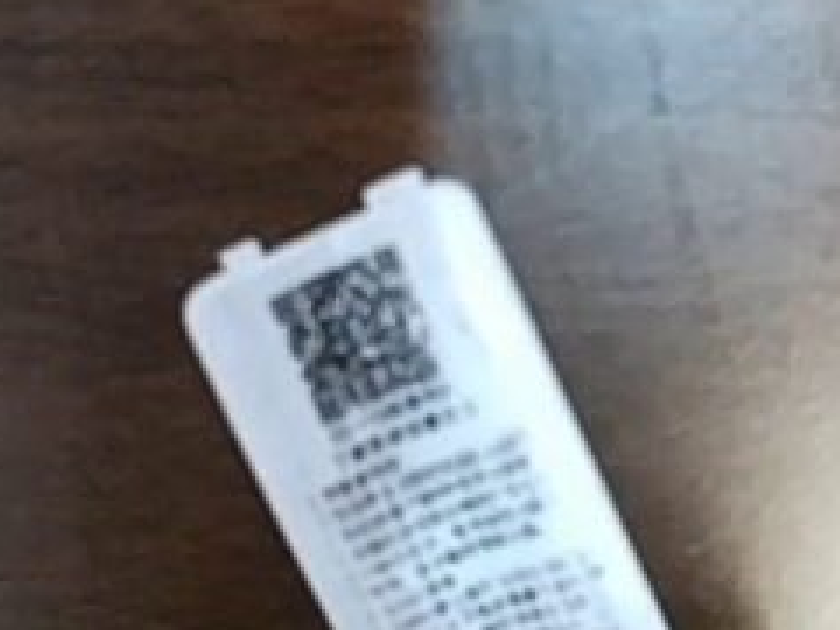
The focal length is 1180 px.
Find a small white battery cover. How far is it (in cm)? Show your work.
Location: (372, 351)
Edges: (328, 612), (603, 489)
Size in pixels = √((603 − 328)² + (612 − 489)²) = 301 px
Actual size ≈ 2.3 cm
Distance = focal length × actual size / size in pixels = 1180 × 2.3 / 301 = 9.0 cm
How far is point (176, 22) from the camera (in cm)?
8.7
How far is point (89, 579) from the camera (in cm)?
9.3
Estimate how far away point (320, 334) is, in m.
0.088
